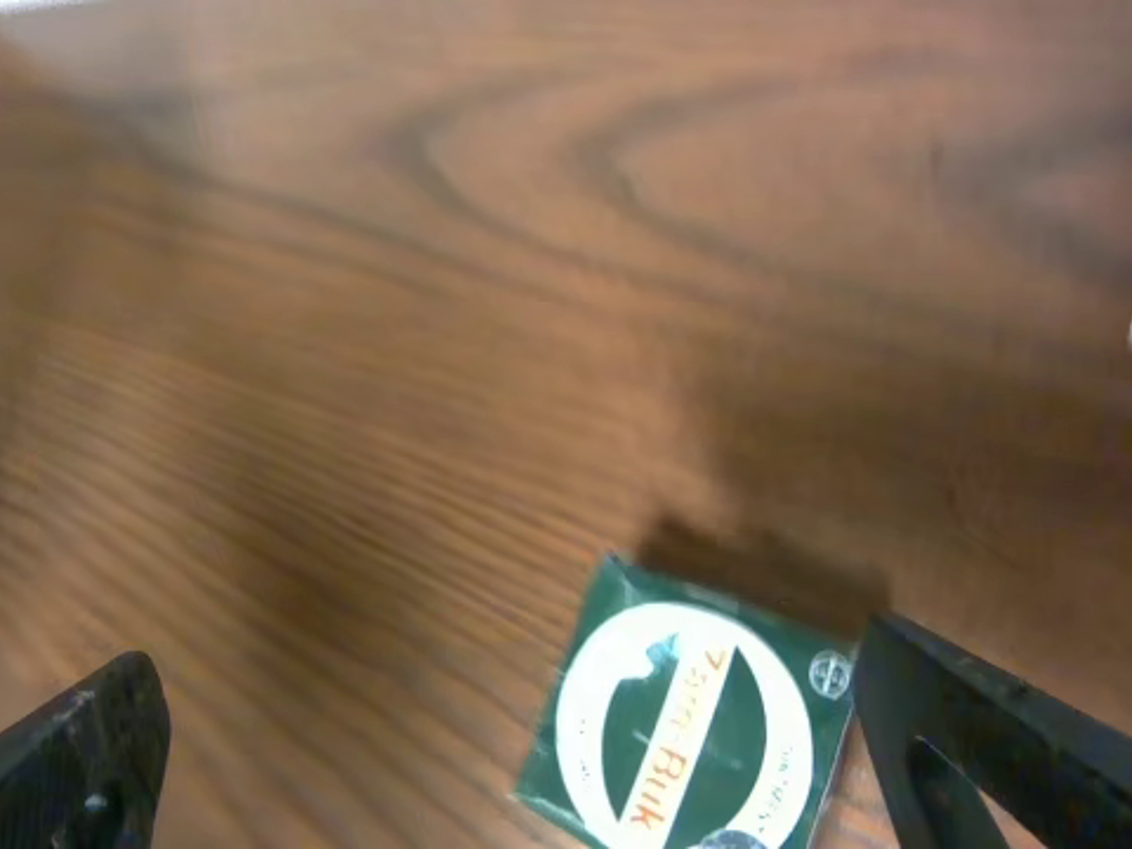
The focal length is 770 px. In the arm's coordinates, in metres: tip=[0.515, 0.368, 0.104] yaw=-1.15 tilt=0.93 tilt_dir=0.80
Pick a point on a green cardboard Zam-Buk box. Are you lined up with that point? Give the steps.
Green cardboard Zam-Buk box: at (692, 729)
Spot straight below the gripper: (662, 726)
Error right in the picture ≈ 0.006 m
Error up in the picture ≈ -0.001 m
Picture right, in the arm's axes = (cos(yaw), sin(yaw)) = (cos(-1.15), sin(-1.15)) = (0.408, -0.913)
Picture up, in the arm's axes = (-sin(yaw), cos(yaw)) = (0.913, 0.408)
Move = error right × picture right + error up × picture up = 0.006 × (0.408, -0.913) + (-0.001) × (0.913, 0.408) = (0.002, -0.006) m
Goal = tip + move = (0.515, 0.368) + (0.002, -0.006) = (0.517, 0.362) m
Distance to move = √(0.002² + (-0.006)²) = 0.006 m
Lined up (within 0.02 m)? 0.006 < 0.02, so yes
